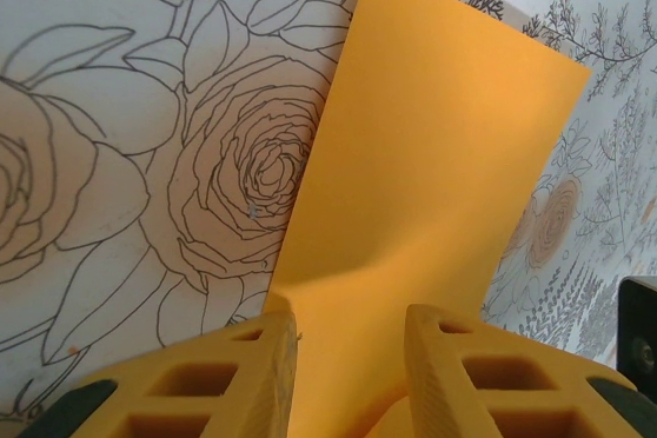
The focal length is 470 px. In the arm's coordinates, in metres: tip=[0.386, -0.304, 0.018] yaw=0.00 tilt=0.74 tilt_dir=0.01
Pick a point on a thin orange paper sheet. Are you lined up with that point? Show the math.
Thin orange paper sheet: pixel (450, 106)
Where the gripper would land if lowered straight down: (325, 310)
Gap right in the image ≈ 0.033 m
Gap up in the image ≈ 0.038 m
Image right, in the arm's axes = (cos(yaw), sin(yaw)) = (cos(0.00), sin(0.00)) = (1.000, 0.000)
Image up, in the arm's axes = (-sin(yaw), cos(yaw)) = (0.000, 1.000)
Move = gap right × image right + gap up × image up = 0.033 × (1.000, 0.000) + 0.038 × (0.000, 1.000) = (0.033, 0.038) m
New position = tip + move = (0.386, -0.304) + (0.033, 0.038) = (0.419, -0.266) m
Length of the move = √(0.033² + 0.038²) = 0.050 m
Lined up (within 0.02 m)? 0.050 ≥ 0.02, so no
